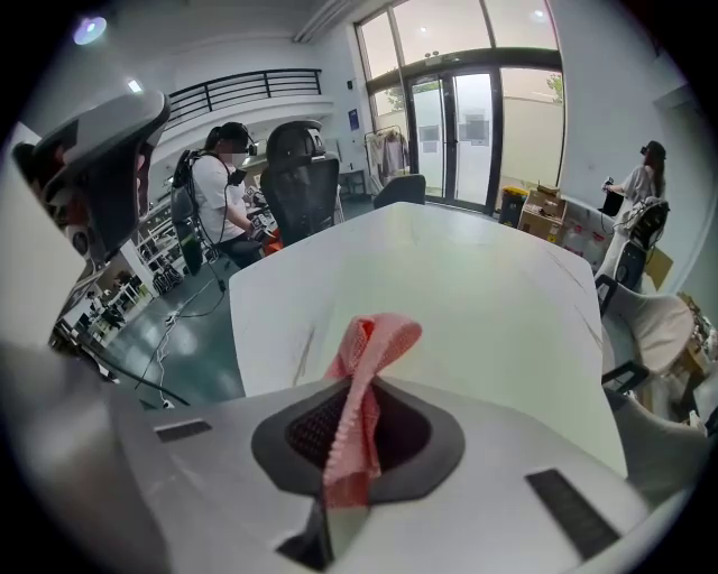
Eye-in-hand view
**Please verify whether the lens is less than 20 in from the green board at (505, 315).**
yes

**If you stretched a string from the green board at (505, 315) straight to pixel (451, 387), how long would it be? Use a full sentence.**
The distance of the green board at (505, 315) from pixel (451, 387) is about 5.6 in.

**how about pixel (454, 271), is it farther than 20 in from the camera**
no

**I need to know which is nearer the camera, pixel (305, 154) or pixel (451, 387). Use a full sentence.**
When pixel (305, 154) and pixel (451, 387) are compared by distance to the camera, the closer is pixel (451, 387).

